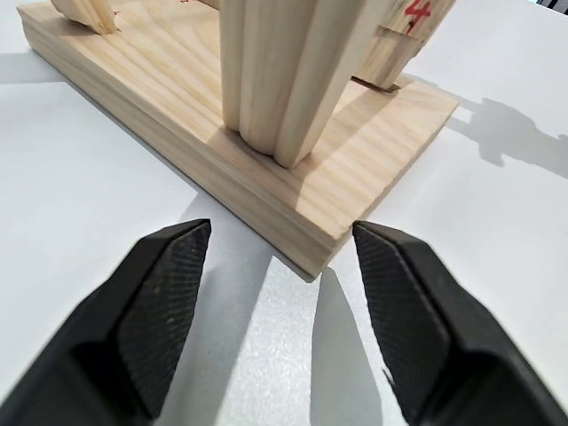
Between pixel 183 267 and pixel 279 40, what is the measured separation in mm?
74

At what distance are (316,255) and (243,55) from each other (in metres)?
0.080

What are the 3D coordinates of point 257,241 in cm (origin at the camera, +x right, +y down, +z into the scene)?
(-1.3, 1.0, 12.9)

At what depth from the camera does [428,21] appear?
15.2 cm

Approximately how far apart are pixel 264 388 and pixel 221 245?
6.1cm

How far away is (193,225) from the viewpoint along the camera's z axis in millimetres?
89

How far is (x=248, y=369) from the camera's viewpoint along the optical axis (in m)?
0.096

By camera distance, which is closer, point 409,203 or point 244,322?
point 244,322

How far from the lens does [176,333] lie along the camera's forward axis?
0.247 ft

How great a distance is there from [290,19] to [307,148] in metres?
0.048

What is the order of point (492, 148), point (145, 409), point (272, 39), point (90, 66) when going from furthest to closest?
point (492, 148) > point (90, 66) > point (272, 39) > point (145, 409)

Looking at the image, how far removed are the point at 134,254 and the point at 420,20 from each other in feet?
0.615

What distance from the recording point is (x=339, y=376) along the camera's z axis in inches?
3.86

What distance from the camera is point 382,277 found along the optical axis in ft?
0.245

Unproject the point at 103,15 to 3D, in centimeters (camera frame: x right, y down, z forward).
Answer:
(-10.5, -12.0, 15.5)

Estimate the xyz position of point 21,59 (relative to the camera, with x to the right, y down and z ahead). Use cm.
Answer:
(-19.1, -11.7, 19.0)

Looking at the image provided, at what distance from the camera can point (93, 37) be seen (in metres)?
0.159

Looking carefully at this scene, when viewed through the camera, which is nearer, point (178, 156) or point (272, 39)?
point (272, 39)

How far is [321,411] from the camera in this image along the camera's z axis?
9.1 cm

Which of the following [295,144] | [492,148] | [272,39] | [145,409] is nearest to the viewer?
[145,409]

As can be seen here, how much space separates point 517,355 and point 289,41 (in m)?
0.097

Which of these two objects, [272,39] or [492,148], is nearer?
[272,39]

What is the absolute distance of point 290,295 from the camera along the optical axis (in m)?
0.115
